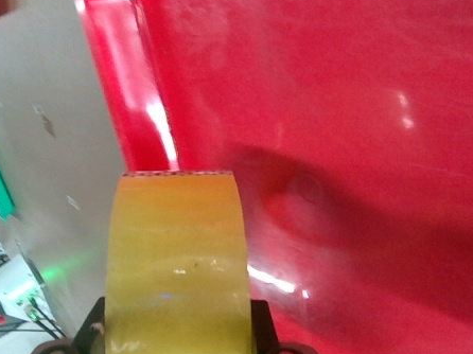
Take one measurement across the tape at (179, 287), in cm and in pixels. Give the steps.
True size ~ 4.9 cm
Edges: (105, 300), (250, 297)
Apparent size = sqrt((250 - 105)**2 + (300 - 297)**2) = 145 px
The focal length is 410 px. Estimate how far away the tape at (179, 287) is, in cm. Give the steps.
Distance = focal length * true size / apparent size = 410 * 4.9 / 145 = 13.9 cm
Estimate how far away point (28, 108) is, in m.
0.53
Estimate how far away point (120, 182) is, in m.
0.16
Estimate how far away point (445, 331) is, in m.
0.17
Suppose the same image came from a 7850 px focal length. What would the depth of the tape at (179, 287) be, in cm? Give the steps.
Distance = focal length * true size / apparent size = 7850 * 4.9 / 145 = 265.3 cm
